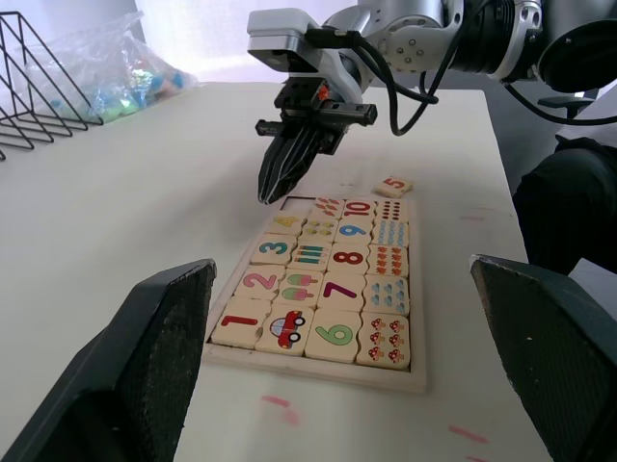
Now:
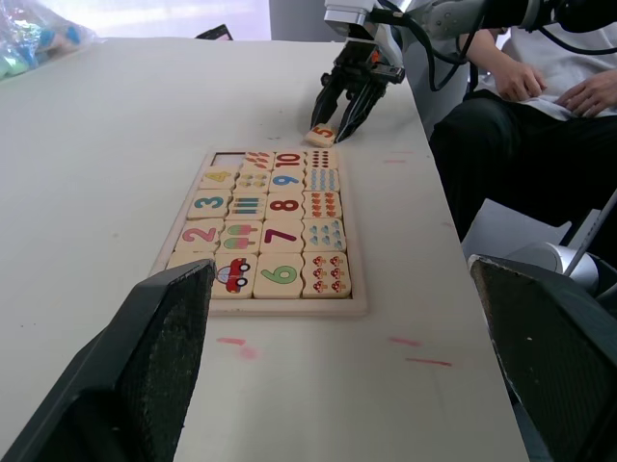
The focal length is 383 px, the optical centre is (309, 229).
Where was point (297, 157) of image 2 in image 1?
[367, 206]
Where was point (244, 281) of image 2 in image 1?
[297, 336]
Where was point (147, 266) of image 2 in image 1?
hidden
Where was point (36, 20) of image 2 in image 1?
[150, 69]
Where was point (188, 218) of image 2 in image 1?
[251, 263]
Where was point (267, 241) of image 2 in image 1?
[326, 294]
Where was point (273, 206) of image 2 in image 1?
[336, 257]
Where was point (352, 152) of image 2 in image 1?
[426, 205]
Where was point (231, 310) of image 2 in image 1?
[280, 367]
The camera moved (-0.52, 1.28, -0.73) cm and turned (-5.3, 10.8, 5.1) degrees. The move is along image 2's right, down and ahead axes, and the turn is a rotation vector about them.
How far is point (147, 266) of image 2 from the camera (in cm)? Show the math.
In image 1: hidden, so can't triangulate
Estimated depth ≈ 24.1 cm
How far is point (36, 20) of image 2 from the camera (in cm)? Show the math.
In image 1: (150, 69)
Lens distortion: small
With the camera's turn undone = (150, 69) rotated by (5.3, -10.8, -5.1) degrees = (28, 25)
Parallax in x = 28 - 36 = -8 px, too small to triangulate
Estimated depth ≈ 60.3 cm
